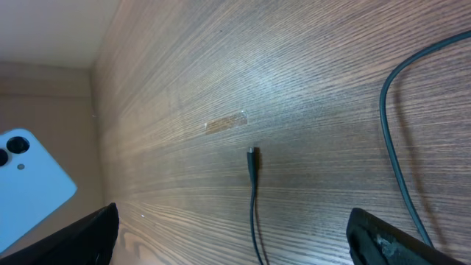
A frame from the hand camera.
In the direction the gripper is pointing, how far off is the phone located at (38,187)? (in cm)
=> Approx. 7.6 cm
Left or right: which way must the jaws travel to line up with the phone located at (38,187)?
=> Left
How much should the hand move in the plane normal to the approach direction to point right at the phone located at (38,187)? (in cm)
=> Left 15.1 cm, down 4.4 cm
